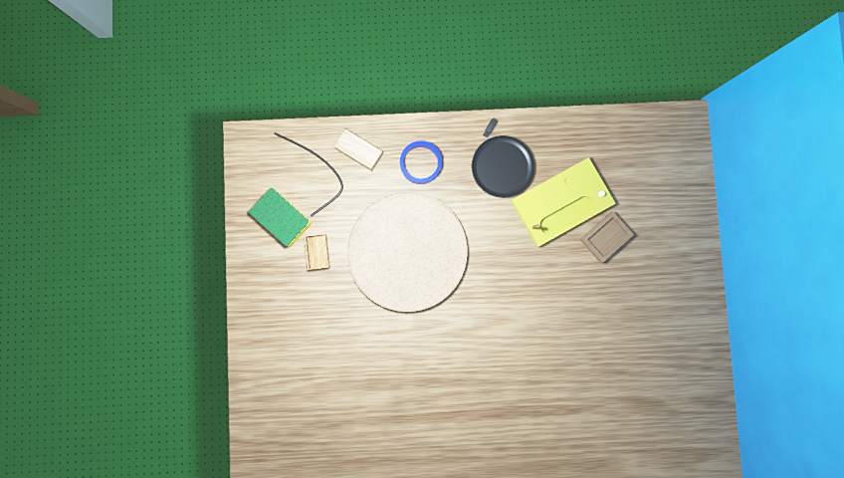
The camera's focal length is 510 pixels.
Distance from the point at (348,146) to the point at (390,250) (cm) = 25
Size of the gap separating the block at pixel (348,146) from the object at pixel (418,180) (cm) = 4
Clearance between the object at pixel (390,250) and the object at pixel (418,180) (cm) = 2
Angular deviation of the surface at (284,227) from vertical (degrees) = 90
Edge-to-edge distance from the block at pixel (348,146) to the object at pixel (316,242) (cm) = 17
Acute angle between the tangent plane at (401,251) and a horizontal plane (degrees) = 0
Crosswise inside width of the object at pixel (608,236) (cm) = 5
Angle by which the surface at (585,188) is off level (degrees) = 0
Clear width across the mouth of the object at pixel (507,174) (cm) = 14
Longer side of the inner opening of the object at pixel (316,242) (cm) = 7
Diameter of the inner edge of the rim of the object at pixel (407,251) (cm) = 26
